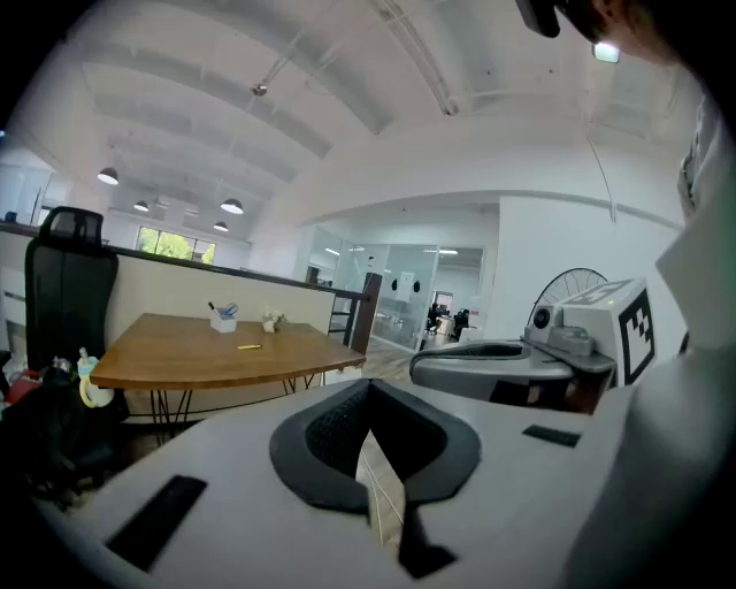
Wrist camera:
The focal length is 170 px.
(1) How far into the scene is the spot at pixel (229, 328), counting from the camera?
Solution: 68.1 centimeters
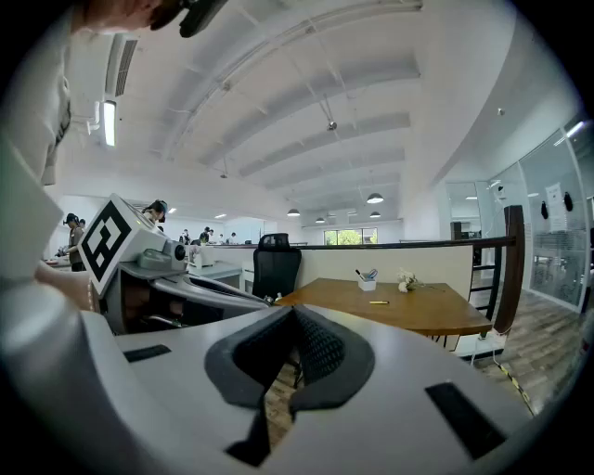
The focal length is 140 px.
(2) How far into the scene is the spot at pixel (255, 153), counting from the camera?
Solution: 366.2 centimeters
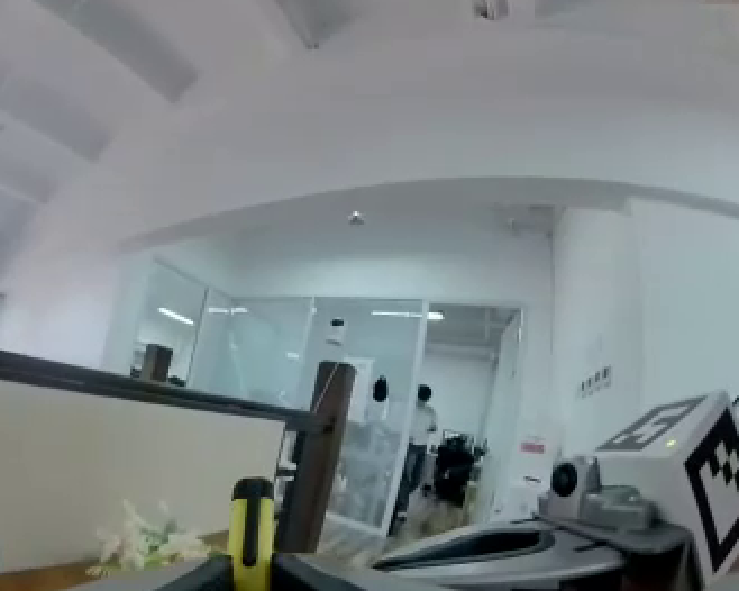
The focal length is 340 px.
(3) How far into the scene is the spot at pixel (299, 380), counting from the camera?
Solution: 357.3 centimeters
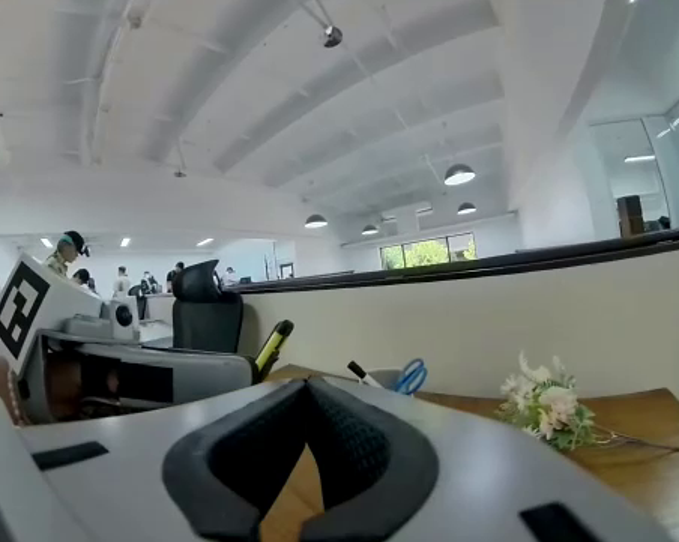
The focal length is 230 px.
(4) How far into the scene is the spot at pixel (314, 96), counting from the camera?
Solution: 288.9 centimeters
